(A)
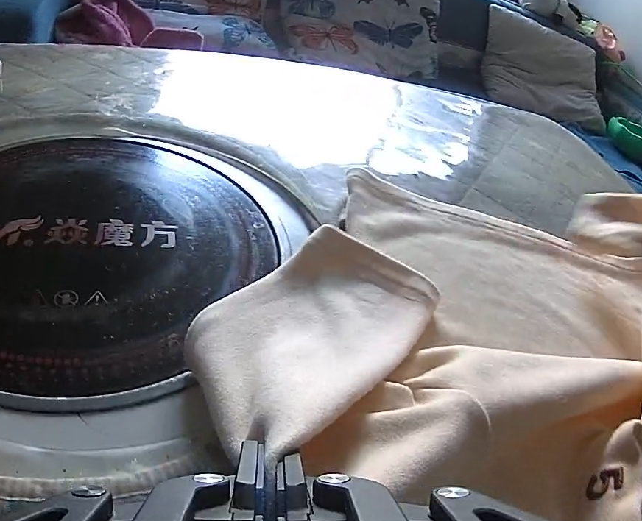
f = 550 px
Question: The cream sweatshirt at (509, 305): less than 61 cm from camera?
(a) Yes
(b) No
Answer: a

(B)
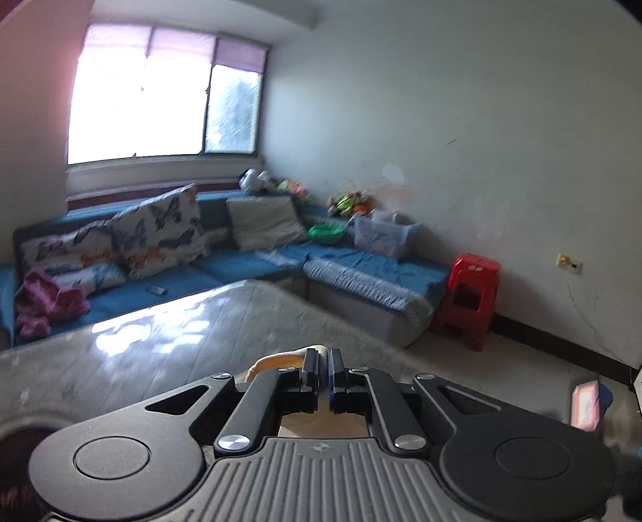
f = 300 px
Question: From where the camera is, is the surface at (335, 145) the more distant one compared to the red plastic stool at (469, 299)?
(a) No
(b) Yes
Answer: b

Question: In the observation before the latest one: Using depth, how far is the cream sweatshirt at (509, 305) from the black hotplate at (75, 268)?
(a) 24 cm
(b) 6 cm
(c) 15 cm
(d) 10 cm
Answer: a

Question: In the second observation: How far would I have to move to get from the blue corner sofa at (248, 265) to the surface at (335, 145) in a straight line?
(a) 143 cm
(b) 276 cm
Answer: a

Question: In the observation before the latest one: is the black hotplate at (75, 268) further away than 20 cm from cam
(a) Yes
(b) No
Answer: a

